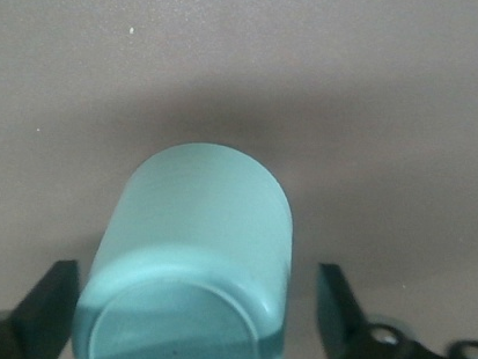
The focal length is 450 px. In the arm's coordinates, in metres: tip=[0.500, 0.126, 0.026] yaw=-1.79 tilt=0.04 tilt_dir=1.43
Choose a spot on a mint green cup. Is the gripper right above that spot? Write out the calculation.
Mint green cup: pixel (181, 310)
Spot straight below the gripper: (202, 278)
Error right in the image ≈ -0.001 m
Error up in the image ≈ 0.017 m, ignoring height (the point only appears below the landing spot because of the viewpoint)
Image right, in the arm's axes = (cos(yaw), sin(yaw)) = (cos(-1.79), sin(-1.79)) = (-0.217, -0.976)
Image up, in the arm's axes = (-sin(yaw), cos(yaw)) = (0.976, -0.217)
Move = error right · image right + error up · image up = -0.001 · (-0.217, -0.976) + 0.017 · (0.976, -0.217) = (0.017, -0.003) m
Goal = tip + move = (0.500, 0.126) + (0.017, -0.003) = (0.517, 0.123) m
Length of the move = √(0.017² + (-0.003)²) = 0.017 m
Lined up (within 0.02 m)? 0.017 < 0.02, so yes
